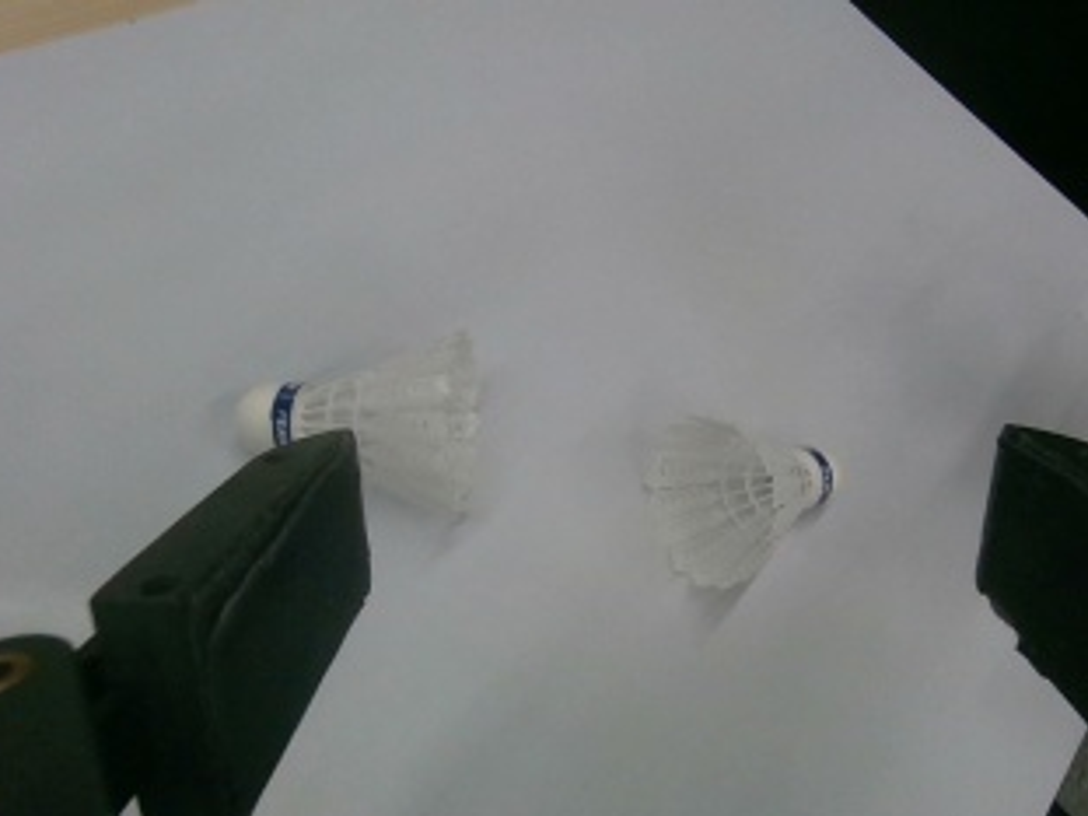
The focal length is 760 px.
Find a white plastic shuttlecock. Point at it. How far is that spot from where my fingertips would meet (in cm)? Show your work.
Where the fingertips would meet: pixel (664, 470), depth ≈ 11.4 cm
White plastic shuttlecock: pixel (736, 485), depth ≈ 31.9 cm
Forward = object depth - fingertip depth = 31.9 - 11.4 = 20.5 cm
Right of the fingertips ≈ 4.8 cm
Down from the fingertips ≈ 1.9 cm
Distance = √(forward² + right² + down²) = √(20.5² + 4.8² + 1.9²) = 21.1 cm
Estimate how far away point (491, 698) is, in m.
0.257
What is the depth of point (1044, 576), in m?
0.084
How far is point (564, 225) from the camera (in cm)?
35.2
